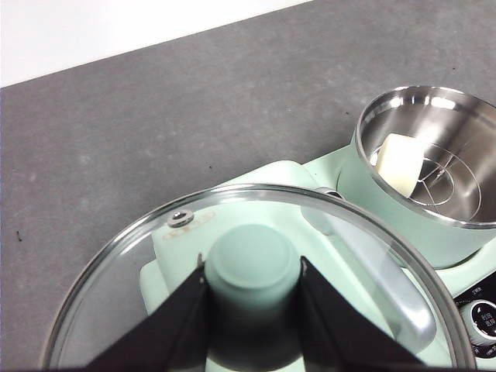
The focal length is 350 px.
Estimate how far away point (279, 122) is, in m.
0.507
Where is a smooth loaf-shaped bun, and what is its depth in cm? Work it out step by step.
Pixel: (401, 163)
Endpoints: (377, 158), (420, 170)
Apparent size = √((420 − 377)² + (170 − 158)²) = 45 px
Physical size ≈ 3.9 cm
Depth = focal length × physical size ÷ apparent size = 350 × 3.9 ÷ 45 = 30.3 cm
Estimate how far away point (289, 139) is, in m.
0.490
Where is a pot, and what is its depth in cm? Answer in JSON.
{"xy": [465, 116], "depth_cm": 34.5}
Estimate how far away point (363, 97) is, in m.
0.543
